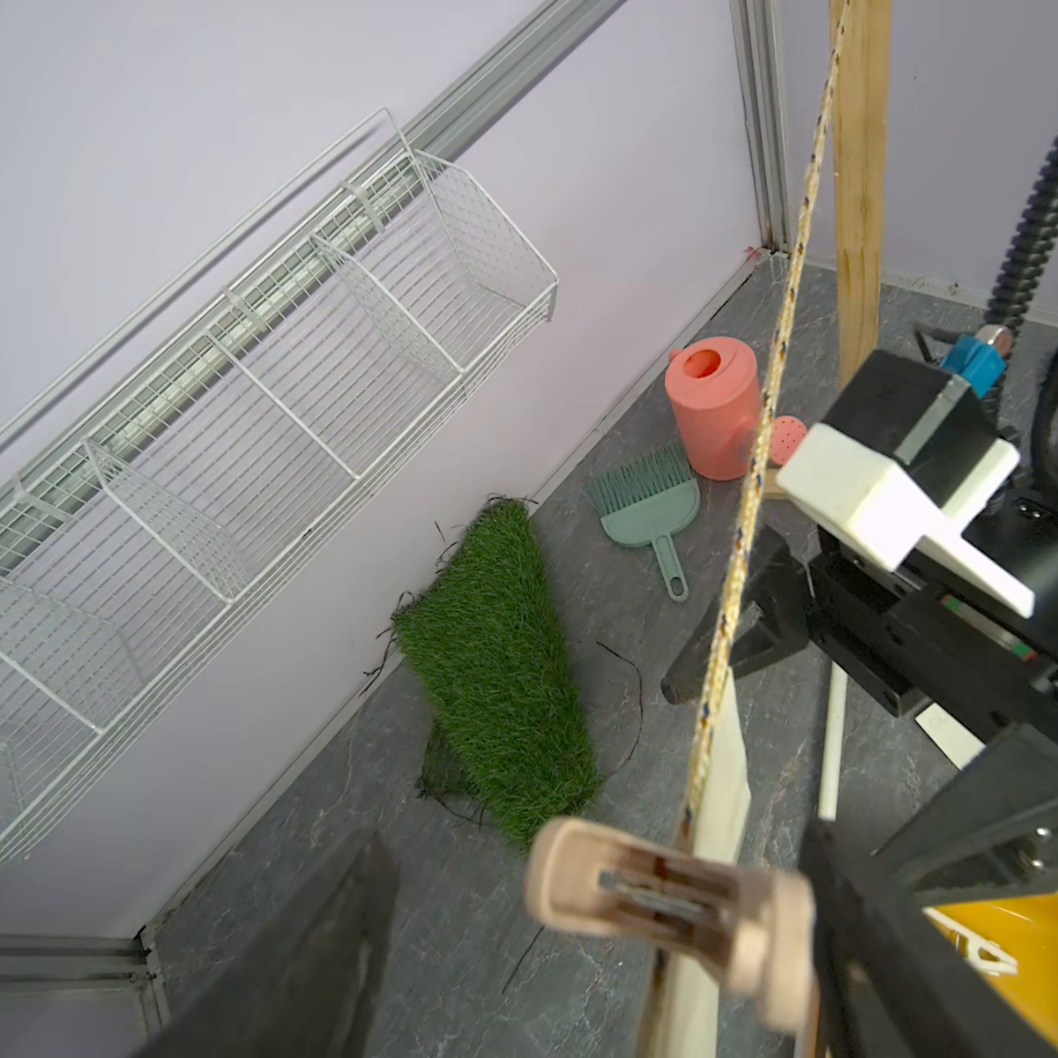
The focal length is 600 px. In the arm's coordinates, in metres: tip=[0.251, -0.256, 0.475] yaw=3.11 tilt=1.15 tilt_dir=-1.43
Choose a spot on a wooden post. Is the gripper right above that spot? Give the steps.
Wooden post: pixel (860, 100)
Where the gripper would land: (583, 857)
Offset right in the image ≈ 0.131 m
Offset up in the image ≈ 0.338 m
Image right, in the arm's axes = (cos(yaw), sin(yaw)) = (cos(3.11), sin(3.11)) = (-1.000, 0.032)
Image up, in the arm's axes = (-sin(yaw), cos(yaw)) = (-0.032, -1.000)
Move = offset right · image right + offset up · image up = 0.131 · (-1.000, 0.032) + 0.338 · (-0.032, -1.000) = (-0.142, -0.334) m
New position = tip + move = (0.251, -0.256) + (-0.142, -0.334) = (0.109, -0.590) m
Distance to move = √((-0.142)² + (-0.334)²) = 0.363 m
Lined up (within 0.02 m)? 0.363 ≥ 0.02, so no
